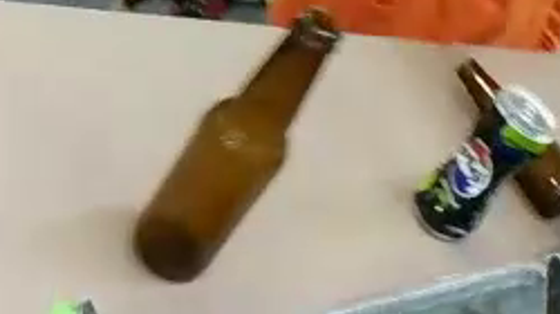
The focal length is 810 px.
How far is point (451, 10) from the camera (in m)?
1.05
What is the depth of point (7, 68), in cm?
54.5
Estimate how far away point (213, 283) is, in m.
0.50
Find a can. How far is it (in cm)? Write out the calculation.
Location: (511, 133)
Endpoints: (426, 226), (541, 101)
Size in the image = √((541 − 426)² + (226 − 101)²) = 170 px
Physical size ≈ 13.7 cm
Depth = focal length × physical size ÷ size in the image = 810 × 13.7 ÷ 170 = 65.3 cm
